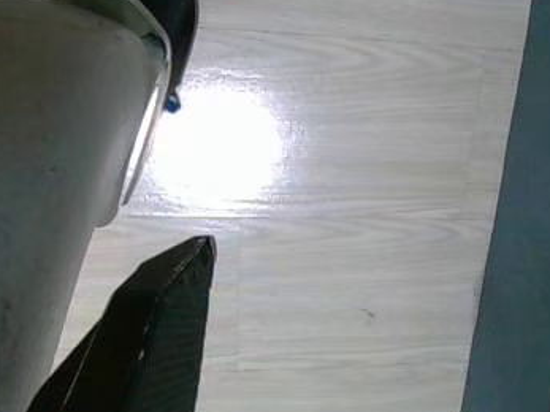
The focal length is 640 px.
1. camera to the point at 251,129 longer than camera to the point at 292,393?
no
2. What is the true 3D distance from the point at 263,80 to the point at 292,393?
approximately 377 mm
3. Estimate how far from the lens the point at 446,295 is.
approximately 722 mm
